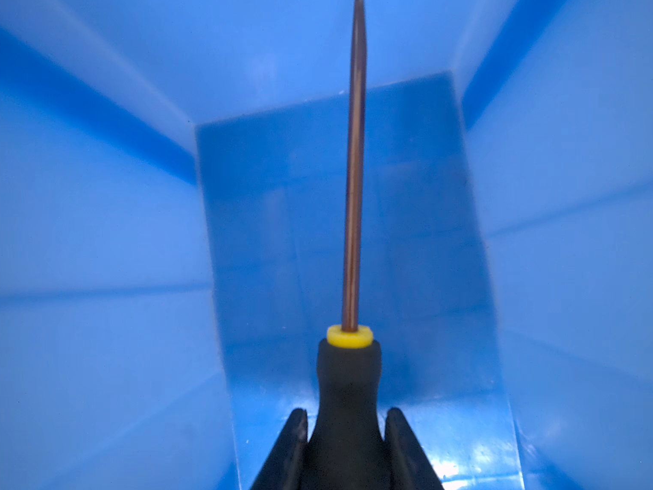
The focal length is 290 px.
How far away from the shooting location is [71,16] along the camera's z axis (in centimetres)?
7.5

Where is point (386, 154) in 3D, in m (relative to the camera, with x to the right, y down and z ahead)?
(0.027, -0.037, 0.125)

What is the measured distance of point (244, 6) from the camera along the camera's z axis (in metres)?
0.079

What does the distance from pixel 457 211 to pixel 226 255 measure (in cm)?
10.4

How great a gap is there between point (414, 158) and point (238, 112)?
7.9cm

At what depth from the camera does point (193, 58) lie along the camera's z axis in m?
0.094

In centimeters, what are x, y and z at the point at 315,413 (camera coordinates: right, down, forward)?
(-0.5, 7.3, 13.3)

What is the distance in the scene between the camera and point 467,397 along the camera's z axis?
0.124 meters

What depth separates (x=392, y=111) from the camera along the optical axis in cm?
12.5

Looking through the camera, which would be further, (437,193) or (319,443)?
(437,193)

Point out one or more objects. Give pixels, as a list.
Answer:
- single blue bin [78, 206]

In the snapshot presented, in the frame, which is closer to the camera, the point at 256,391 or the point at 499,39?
the point at 499,39

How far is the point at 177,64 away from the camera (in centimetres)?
9.5

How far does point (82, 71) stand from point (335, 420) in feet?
0.365

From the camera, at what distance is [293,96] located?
123 millimetres

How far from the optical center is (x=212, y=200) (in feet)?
0.444

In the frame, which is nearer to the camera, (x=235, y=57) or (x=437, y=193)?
(x=235, y=57)

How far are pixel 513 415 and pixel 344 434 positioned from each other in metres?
0.095
